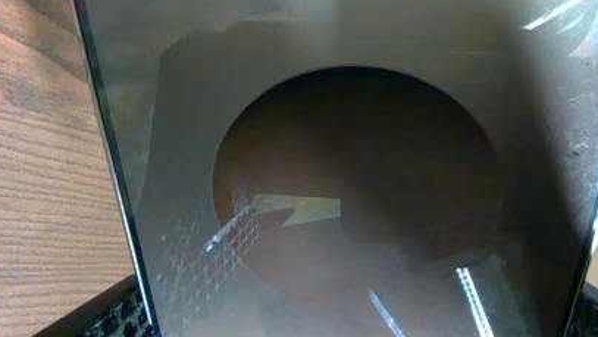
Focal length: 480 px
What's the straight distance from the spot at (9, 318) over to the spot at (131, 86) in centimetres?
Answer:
21.1 cm
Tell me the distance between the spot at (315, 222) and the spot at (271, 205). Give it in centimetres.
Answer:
0.8 cm
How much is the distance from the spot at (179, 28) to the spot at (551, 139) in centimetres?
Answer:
5.7 cm
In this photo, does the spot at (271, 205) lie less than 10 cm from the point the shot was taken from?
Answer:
yes
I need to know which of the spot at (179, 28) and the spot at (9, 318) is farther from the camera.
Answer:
the spot at (9, 318)
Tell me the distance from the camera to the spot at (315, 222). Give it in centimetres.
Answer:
8.0 cm
